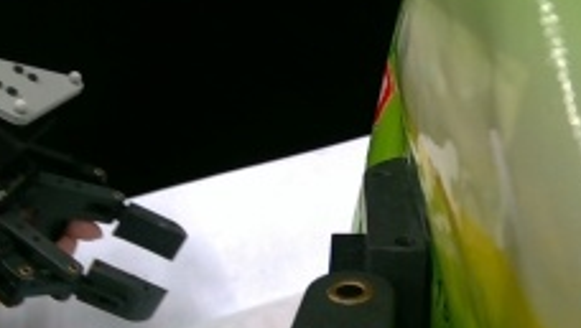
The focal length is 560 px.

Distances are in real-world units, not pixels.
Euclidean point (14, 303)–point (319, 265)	0.207 m.
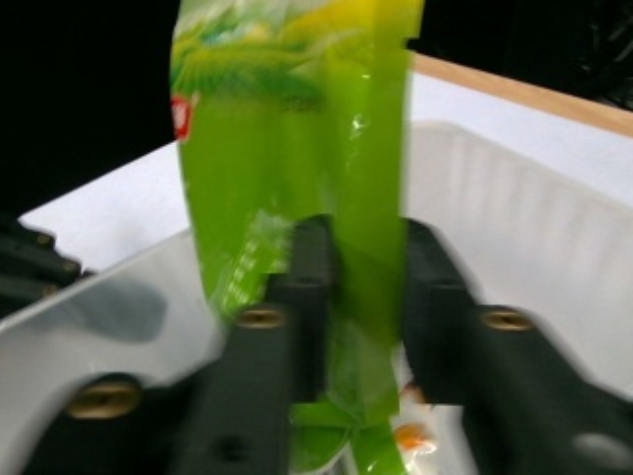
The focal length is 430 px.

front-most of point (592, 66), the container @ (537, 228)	The container @ (537, 228).
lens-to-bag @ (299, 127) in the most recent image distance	0.104 m.
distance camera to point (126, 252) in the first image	0.445 m.
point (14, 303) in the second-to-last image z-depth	0.274 m.
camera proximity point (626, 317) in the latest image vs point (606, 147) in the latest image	Point (626, 317) in the latest image.
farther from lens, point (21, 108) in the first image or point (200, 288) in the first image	Point (200, 288) in the first image.
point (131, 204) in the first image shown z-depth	0.347 m.
